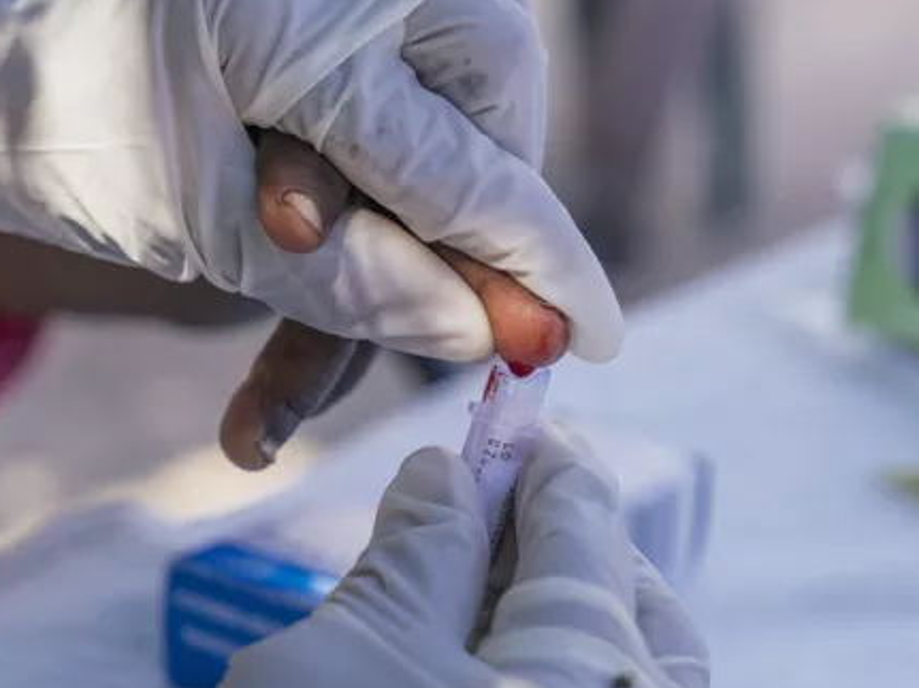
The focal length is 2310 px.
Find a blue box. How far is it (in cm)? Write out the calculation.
Position in the image: (231, 608)
Edges: (165, 648), (301, 565)
Size in the image = √((301 - 165)² + (648 - 565)²) = 159 px
Actual size ≈ 4.0 cm
Depth = focal length × actual size / size in the image = 2310 × 4.0 / 159 = 58.1 cm
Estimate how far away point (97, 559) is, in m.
0.654
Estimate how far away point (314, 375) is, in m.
0.572
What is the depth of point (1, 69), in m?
0.508
